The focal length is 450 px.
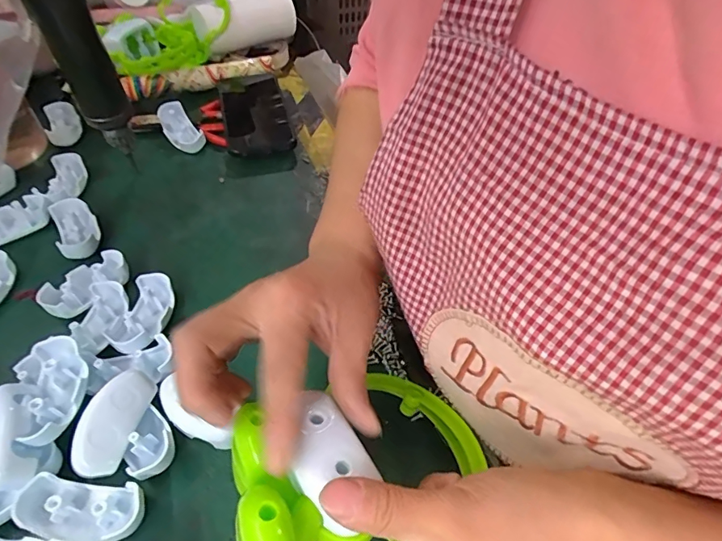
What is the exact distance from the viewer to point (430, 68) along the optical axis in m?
0.21

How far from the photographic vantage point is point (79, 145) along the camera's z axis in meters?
0.51

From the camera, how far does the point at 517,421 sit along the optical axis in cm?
22.7

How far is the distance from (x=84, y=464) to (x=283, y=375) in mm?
161

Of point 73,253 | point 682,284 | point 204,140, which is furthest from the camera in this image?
point 204,140

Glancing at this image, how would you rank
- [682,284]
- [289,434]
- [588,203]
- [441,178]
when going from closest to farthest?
[682,284]
[588,203]
[289,434]
[441,178]

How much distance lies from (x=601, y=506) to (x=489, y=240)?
115mm

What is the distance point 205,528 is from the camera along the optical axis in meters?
0.27

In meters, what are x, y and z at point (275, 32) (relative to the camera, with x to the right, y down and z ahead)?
(-0.126, -0.351, 0.667)

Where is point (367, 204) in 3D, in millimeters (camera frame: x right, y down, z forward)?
(4, -37, 256)

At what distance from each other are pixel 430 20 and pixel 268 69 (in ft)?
1.54

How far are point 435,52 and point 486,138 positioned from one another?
0.05 meters

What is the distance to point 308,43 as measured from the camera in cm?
107.3

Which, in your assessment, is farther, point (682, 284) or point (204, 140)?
point (204, 140)

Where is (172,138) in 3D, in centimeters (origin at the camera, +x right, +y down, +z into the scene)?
(-21.6, -15.1, 51.7)

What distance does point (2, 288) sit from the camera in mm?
359

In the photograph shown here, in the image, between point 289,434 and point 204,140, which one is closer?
point 289,434

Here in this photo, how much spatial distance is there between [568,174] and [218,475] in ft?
0.88

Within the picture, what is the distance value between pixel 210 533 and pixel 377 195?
0.731 ft

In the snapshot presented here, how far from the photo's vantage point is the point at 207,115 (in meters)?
0.55

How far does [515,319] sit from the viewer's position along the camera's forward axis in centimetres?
18.5

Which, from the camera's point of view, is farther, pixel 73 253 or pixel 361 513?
pixel 73 253

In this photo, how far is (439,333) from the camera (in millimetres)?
244
